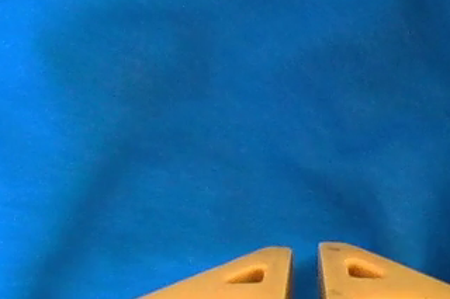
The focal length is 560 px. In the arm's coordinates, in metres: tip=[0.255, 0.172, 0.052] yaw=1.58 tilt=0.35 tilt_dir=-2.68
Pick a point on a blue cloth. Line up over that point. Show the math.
Blue cloth: at (158, 52)
Going straight down, the gripper lands at: (317, 237)
Error right in the image: about -0.030 m
Error up in the image: about 0.036 m
Image right, in the arm's axes = (cos(yaw), sin(yaw)) = (cos(1.58), sin(1.58)) = (-0.009, 1.000)
Image up, in the arm's axes = (-sin(yaw), cos(yaw)) = (-1.000, -0.009)
Move = error right * image right + error up * image up = -0.030 * (-0.009, 1.000) + 0.036 * (-1.000, -0.009) = (-0.036, -0.030) m
Target = tip + move = (0.255, 0.172) + (-0.036, -0.030) = (0.219, 0.142) m
Distance to move = sqrt((-0.036)^2 + (-0.030)^2) = 0.047 m
Lined up before moving (within 0.02 m)? 0.047 >= 0.02, so no
